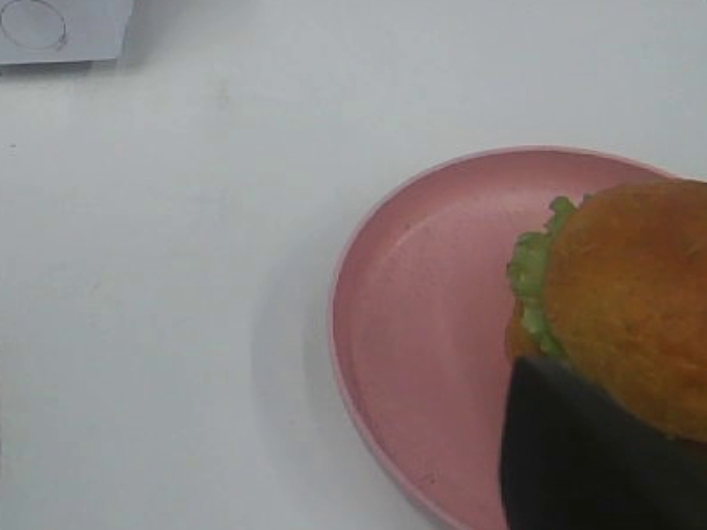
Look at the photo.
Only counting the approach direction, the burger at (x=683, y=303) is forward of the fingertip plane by 15.7 centimetres.
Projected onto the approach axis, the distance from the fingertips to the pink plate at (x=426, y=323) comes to 24.8 centimetres.
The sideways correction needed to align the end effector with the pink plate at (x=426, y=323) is 8.1 centimetres to the right.
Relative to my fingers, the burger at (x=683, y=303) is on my right.
